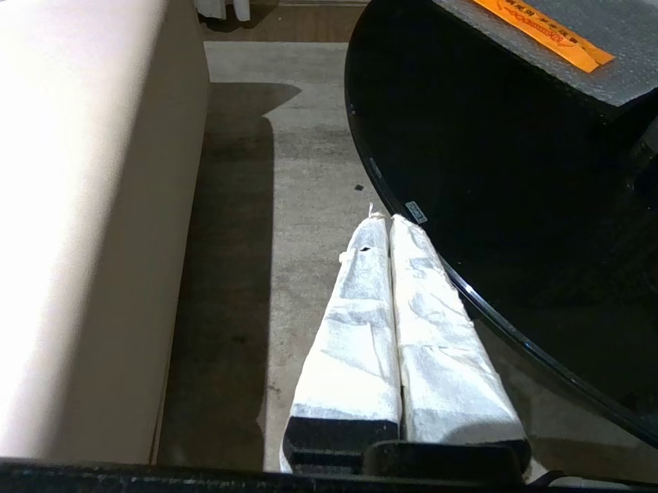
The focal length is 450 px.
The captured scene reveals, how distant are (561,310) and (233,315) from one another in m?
0.59

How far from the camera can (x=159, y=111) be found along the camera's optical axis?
1.855 ft

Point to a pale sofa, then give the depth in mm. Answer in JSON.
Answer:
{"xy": [28, 206], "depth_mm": 393}

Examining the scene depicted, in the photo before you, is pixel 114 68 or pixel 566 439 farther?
pixel 566 439

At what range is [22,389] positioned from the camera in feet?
1.03

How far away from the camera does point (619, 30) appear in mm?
595

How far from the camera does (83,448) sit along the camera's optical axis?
355 millimetres

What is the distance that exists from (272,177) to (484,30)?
0.56 meters

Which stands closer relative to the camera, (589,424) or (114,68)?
(114,68)

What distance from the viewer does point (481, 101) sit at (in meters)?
0.50

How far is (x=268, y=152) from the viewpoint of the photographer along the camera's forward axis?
105.9 centimetres

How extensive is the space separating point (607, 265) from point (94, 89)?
534 millimetres

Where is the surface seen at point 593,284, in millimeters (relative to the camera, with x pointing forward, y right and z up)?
(360, 221, -32)

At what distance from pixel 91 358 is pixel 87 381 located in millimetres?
19

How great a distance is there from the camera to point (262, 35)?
1.35m

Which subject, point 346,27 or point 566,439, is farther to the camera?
point 346,27

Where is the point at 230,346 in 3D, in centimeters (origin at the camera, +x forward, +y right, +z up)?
(77.9, -17.2, -17.6)

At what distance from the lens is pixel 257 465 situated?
668mm
